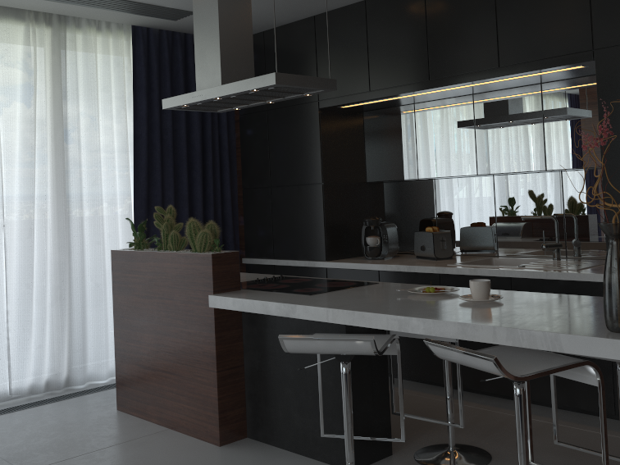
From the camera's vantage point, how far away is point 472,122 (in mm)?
4831

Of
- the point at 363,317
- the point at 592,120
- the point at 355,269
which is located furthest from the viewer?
the point at 355,269

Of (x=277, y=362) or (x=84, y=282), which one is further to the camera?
(x=84, y=282)

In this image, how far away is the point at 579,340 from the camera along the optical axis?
89.3 inches

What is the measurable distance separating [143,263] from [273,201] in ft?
5.46

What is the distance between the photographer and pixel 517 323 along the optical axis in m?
2.51

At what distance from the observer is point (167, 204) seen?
5.49 meters

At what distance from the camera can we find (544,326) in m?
2.43

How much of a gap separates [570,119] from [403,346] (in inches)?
69.8

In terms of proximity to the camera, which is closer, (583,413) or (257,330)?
(257,330)

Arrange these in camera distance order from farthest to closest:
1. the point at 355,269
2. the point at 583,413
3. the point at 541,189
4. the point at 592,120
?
the point at 355,269, the point at 541,189, the point at 592,120, the point at 583,413

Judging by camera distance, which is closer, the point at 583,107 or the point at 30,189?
the point at 583,107

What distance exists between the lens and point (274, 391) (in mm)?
3663

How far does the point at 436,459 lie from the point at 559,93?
2.32 m

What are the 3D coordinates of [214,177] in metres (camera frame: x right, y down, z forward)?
(-0.77, -0.44, 5.79)

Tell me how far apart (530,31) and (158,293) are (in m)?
2.53

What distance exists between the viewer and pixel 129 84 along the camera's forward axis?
5.28 m

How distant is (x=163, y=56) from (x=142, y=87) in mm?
330

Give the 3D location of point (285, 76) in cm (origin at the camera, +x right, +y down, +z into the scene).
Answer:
(-12, -79, 363)

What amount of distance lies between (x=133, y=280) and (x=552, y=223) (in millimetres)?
2650

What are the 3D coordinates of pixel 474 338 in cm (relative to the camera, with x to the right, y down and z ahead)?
(57, 36, 255)

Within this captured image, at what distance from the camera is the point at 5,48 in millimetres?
4675

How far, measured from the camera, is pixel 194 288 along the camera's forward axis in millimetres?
3801
